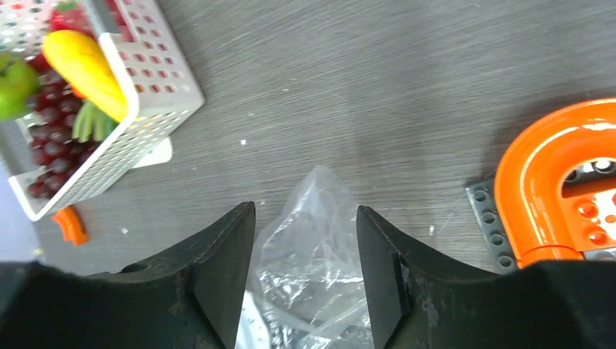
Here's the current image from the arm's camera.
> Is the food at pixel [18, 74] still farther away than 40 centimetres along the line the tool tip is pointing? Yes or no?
no
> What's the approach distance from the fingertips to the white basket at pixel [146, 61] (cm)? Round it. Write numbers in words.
sixteen centimetres
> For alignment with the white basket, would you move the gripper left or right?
left
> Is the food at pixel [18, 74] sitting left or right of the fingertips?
left
